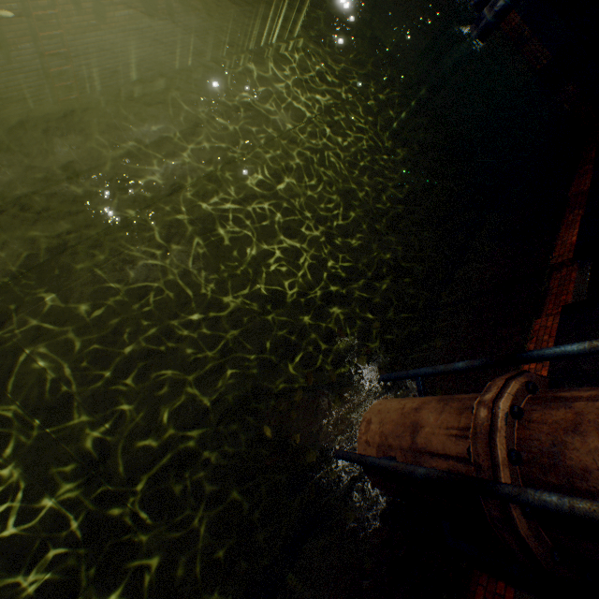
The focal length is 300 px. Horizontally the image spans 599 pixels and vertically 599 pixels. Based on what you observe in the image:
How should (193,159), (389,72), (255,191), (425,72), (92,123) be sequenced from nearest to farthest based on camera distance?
(92,123)
(193,159)
(255,191)
(425,72)
(389,72)

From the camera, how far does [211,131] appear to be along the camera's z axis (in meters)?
8.61

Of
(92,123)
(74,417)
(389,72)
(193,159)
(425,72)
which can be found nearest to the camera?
(74,417)

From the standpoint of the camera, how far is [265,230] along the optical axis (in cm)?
879

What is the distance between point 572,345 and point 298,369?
5.95m

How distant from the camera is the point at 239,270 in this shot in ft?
25.7

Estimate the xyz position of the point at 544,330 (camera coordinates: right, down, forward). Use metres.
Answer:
(4.28, 0.55, 5.23)

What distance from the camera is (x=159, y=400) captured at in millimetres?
6293

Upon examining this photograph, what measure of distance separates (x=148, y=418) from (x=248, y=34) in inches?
423

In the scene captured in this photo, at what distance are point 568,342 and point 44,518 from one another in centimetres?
890

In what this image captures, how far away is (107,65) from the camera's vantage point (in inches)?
255

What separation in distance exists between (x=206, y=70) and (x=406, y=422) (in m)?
10.1

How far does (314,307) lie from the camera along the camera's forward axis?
8445 mm

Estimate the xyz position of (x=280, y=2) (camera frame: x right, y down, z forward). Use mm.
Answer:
(-564, -8736, 8805)

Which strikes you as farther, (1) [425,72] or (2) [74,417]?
(1) [425,72]

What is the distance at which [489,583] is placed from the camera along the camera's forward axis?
3285mm

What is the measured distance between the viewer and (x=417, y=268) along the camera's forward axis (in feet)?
33.5

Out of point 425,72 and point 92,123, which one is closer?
point 92,123

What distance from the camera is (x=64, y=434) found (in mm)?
5355

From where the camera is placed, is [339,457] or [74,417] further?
[74,417]

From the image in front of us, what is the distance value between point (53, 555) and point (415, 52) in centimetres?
1898

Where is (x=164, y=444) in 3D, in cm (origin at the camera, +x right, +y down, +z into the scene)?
(-271, 290, 601)

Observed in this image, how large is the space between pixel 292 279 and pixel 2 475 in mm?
6911
